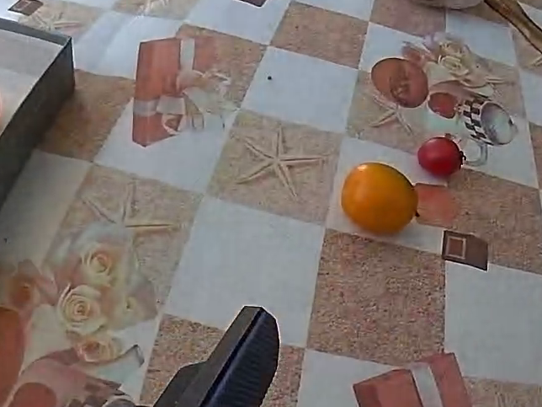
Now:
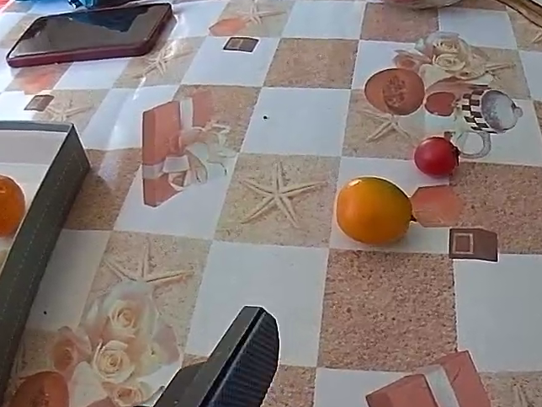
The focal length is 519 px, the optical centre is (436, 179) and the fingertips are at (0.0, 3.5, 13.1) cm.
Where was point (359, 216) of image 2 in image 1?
[368, 200]
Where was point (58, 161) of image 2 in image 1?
[48, 75]
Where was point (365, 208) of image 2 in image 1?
[375, 194]
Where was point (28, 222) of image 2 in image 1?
[6, 136]
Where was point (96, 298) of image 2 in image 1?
[67, 235]
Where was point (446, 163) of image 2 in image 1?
[449, 165]
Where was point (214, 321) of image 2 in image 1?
[197, 283]
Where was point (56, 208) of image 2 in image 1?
[35, 127]
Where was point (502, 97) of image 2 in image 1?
[501, 111]
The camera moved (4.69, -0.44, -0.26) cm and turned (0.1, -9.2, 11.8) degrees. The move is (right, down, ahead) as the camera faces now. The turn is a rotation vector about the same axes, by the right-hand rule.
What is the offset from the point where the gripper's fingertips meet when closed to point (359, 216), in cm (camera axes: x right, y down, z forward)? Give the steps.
Match in image 1: (368, 200)
Lens distortion: small
With the camera's turn undone = (368, 200) rotated by (-0.1, 9.2, -11.8) degrees = (457, 206)
Disparity in x = 457 - 359 = 98 px
Pixels from centre = 457 - 436 = 21 px
Depth = (focal length * move right - pixels from centre * move ahead) / disparity = (519 * 4.69 - 21 * (-0.26)) / 98 = (2434.11 - (-5.46)) / 98 = 2439.57 / 98 = 24.9 cm
Right of the camera = (x - centre x) * depth / focal length = (359 - 436) * 24.9 / 519 = -3.7 cm
Down from the camera = (y - centre y) * depth / focal length = (216 - 179) * 24.9 / 519 = 1.8 cm
Offset = (right, down, depth) - fingertips = (-3.7, 1.8, 24.9) - (0.0, 3.5, 13.1) = (-3.7, -1.7, 11.8) cm
If I closed now, would that point be between the fingertips? no
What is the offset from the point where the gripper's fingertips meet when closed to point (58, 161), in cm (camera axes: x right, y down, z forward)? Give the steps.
Match in image 1: (48, 75)
Lens distortion: large, but it mostly cancels out here
With the camera's turn undone = (48, 75) rotated by (-0.1, 9.2, -11.8) degrees = (153, 152)
Disparity in x = 153 - 58 = 95 px
Pixels from centre = 153 - 436 = -283 px
Depth = (focal length * move right - pixels from centre * move ahead) / disparity = (519 * 4.69 - (-283) * (-0.26)) / 95 = (2434.11 - 73.58) / 95 = 2360.53 / 95 = 24.8 cm
Right of the camera ≈ -22.5 cm
Down from the camera ≈ -1.1 cm
Offset = (right, down, depth) - fingertips = (-22.5, -1.1, 24.8) - (0.0, 3.5, 13.1) = (-22.5, -4.6, 11.7) cm
If I closed now, would that point be between the fingertips? no
